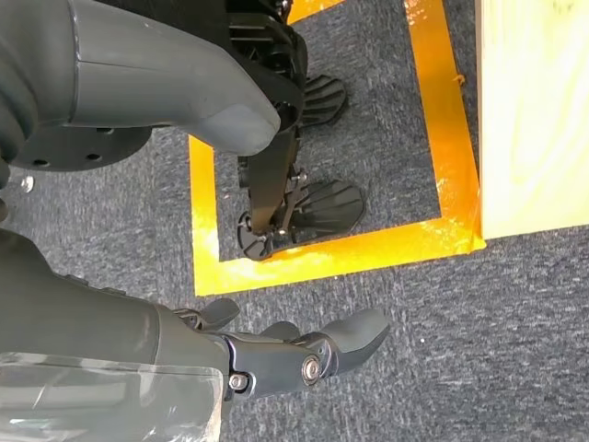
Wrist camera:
Query: which one closer to camera, the spot at (425, 279) or the spot at (552, 180)? Use a full sentence.
Result: Looking at the spot at (425, 279) and the spot at (552, 180), what sits nearer the lens is the spot at (552, 180).
Query: The spot at (264, 42) or the spot at (558, 67): which one is nearer the camera? Use a full sentence.
Result: The nearer to the camera, of the spot at (264, 42) and the spot at (558, 67), is the spot at (558, 67).
Query: Camera distance of the spot at (136, 251)? Use a full sentence.
Result: The camera's distance to the spot at (136, 251) comes out to 866 millimeters.
Query: What is the distance between the spot at (136, 251) and the spot at (583, 380), measured point to point? Use a full sentence.
Result: From the spot at (136, 251) to the spot at (583, 380) it is 812 millimeters.
